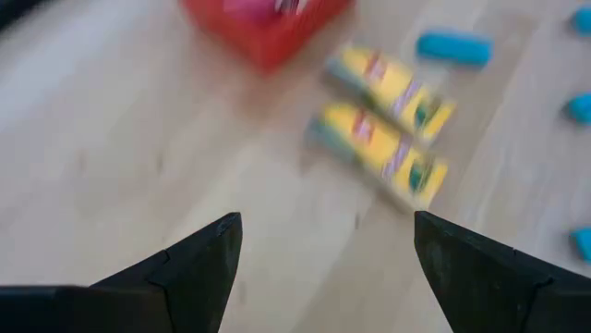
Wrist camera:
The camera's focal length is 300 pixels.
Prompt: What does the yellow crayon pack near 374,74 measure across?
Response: 39 mm.

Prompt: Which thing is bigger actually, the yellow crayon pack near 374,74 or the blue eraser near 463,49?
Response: The yellow crayon pack.

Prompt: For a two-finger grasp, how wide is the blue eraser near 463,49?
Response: 22 mm.

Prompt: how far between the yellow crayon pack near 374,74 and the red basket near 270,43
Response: 75 mm.

